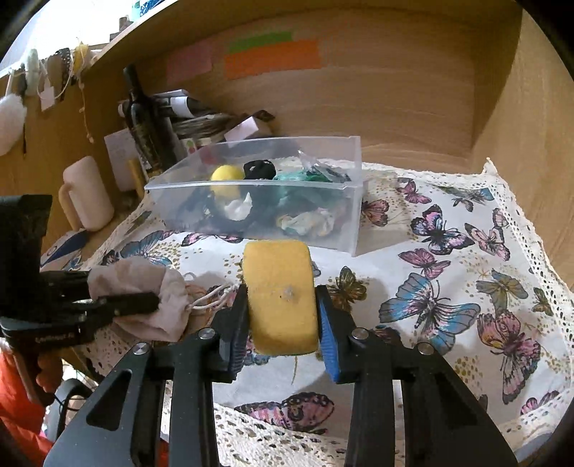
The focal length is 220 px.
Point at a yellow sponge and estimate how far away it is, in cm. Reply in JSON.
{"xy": [280, 295], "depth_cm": 10.2}
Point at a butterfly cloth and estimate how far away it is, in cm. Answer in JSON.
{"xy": [448, 273], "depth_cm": 15.3}
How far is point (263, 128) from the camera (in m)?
0.402
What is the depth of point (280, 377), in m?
0.122
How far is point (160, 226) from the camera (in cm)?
29.4
